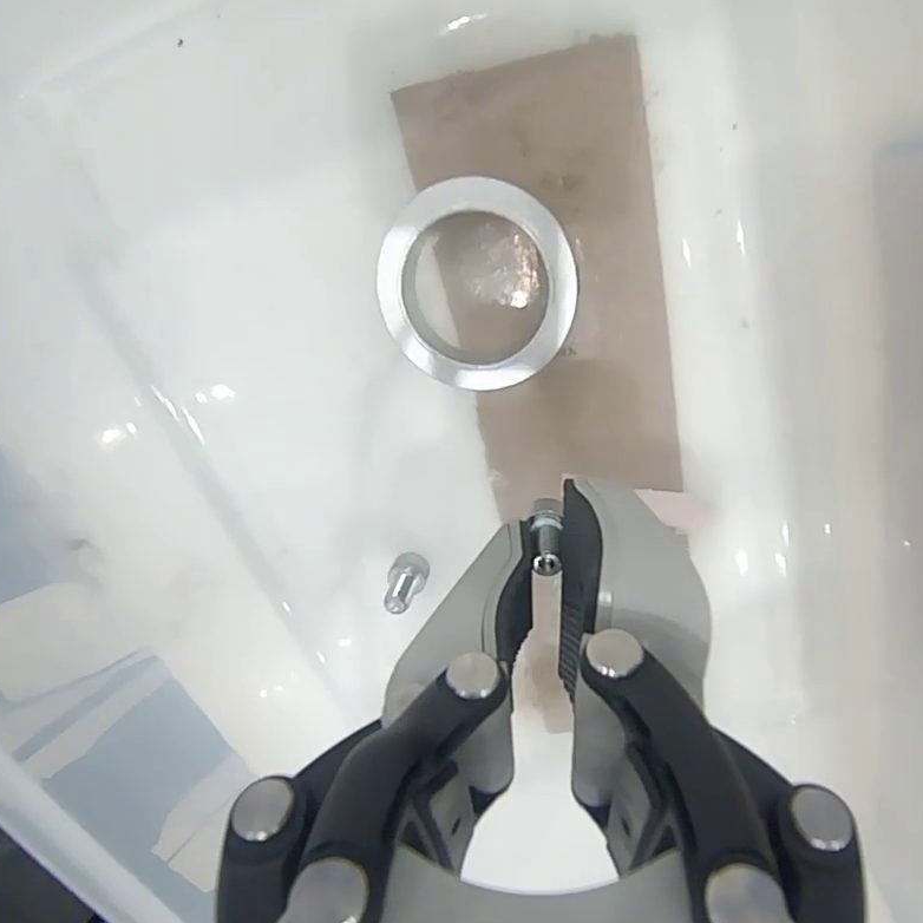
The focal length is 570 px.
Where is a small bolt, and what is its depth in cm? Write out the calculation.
Position in the image: (545, 522)
Edge pixels: (546, 499), (546, 576)
Span in pixels = 576 - 499 = 77 px
Actual span: about 1.8 cm
Distance from the camera = focal length * actual span / span in pixels = 570 * 1.8 / 77 = 13.3 cm
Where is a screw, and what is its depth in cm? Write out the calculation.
Position in the image: (410, 570)
Edge pixels: (388, 613), (417, 555)
Span in pixels = sqrt((417 - 388)^2 + (613 - 555)^2) = 65 px
Actual span: about 2.2 cm
Distance from the camera = focal length * actual span / span in pixels = 570 * 2.2 / 65 = 19.3 cm
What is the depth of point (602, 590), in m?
0.102
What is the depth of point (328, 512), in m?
0.183
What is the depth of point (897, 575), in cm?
19.8
